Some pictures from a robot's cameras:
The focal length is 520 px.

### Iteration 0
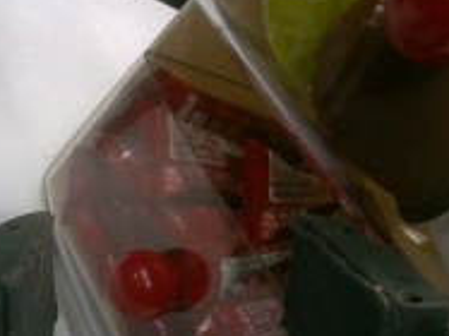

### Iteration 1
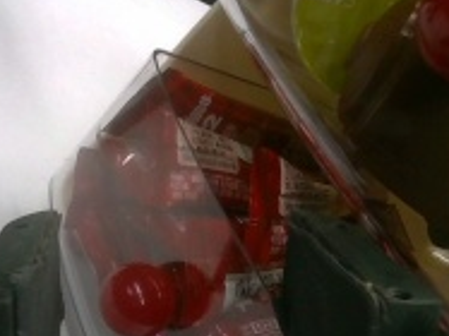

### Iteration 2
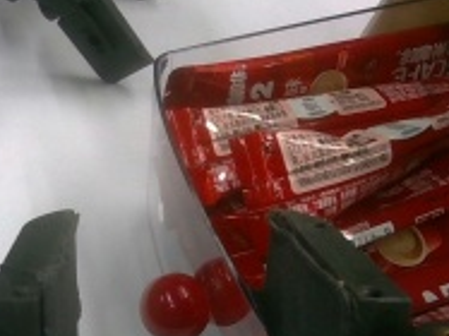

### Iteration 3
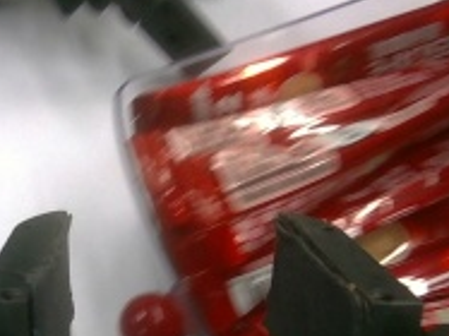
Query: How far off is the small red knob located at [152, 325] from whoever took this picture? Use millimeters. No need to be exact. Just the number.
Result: 126
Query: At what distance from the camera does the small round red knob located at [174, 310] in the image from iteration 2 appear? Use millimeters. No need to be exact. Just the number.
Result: 125
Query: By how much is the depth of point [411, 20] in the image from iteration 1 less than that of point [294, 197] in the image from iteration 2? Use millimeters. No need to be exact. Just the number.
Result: 46
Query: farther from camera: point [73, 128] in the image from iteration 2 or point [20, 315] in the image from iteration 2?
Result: point [73, 128] in the image from iteration 2
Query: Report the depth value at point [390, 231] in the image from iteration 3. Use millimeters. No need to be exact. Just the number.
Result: 145
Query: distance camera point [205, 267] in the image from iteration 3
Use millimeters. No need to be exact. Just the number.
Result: 127
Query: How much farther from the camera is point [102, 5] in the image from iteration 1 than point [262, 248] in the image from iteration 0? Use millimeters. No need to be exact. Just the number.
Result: 218
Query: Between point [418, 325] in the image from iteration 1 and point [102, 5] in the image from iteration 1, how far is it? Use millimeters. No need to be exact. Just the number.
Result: 320
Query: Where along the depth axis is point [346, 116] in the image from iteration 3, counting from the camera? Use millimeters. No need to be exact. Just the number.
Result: 157
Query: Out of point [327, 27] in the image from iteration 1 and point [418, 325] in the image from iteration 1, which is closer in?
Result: point [418, 325] in the image from iteration 1
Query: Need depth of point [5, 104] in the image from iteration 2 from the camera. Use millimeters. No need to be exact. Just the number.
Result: 208
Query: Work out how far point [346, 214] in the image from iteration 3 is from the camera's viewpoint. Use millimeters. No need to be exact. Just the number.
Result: 143
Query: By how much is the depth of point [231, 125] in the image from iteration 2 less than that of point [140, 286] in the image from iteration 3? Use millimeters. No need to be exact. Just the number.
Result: 26
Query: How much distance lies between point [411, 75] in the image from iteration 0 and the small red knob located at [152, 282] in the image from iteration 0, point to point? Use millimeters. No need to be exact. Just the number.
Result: 69
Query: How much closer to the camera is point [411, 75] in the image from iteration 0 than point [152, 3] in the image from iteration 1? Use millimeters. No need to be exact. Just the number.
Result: 312
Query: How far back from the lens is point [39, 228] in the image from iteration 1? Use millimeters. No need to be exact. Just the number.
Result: 91
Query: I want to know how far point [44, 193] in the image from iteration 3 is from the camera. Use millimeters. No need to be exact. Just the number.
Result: 195
